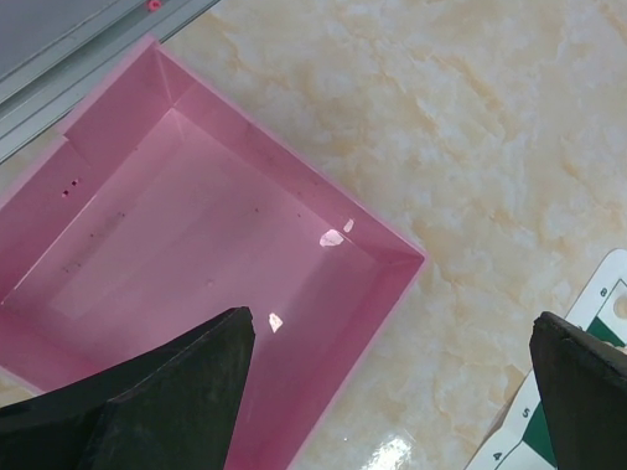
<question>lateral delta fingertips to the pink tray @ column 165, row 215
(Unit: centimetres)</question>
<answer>12.9 left</answer>
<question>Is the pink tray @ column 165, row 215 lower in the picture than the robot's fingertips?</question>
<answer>no</answer>
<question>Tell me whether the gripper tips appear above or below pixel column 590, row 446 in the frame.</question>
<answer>above</answer>
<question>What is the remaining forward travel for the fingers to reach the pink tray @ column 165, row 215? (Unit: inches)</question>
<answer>4.6</answer>
